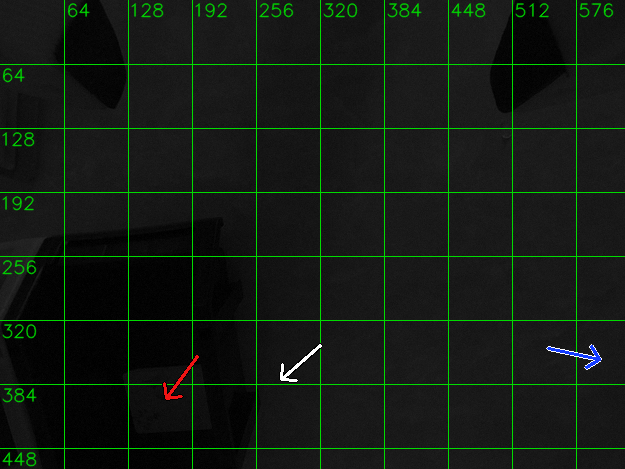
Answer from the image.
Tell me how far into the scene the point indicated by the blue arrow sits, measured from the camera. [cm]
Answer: 28.5cm
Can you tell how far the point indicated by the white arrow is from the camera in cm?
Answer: 30.0cm
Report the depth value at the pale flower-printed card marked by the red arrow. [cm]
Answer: 29.9cm
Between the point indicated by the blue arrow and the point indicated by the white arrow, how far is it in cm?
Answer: 24.1cm
